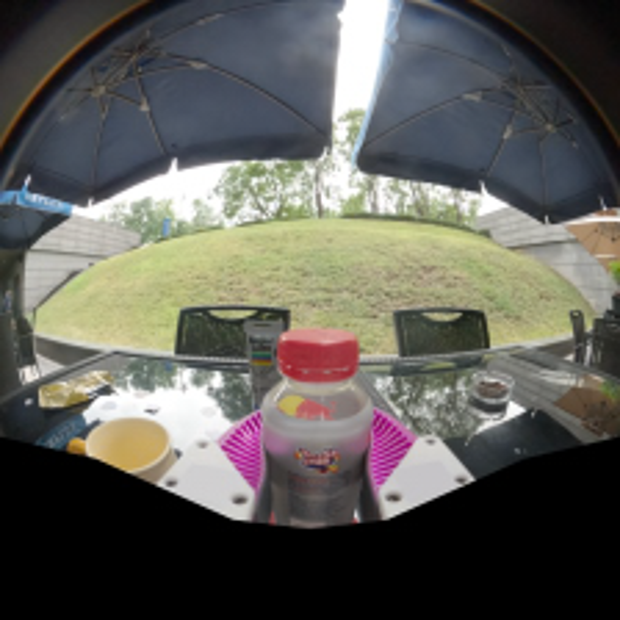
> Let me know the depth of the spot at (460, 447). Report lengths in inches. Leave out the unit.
9.5
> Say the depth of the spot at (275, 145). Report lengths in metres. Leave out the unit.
1.437
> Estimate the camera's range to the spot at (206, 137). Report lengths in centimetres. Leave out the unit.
134.1
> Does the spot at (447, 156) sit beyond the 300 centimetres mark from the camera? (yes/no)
no
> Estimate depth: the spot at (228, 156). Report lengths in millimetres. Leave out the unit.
1445
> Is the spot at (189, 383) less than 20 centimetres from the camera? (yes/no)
no
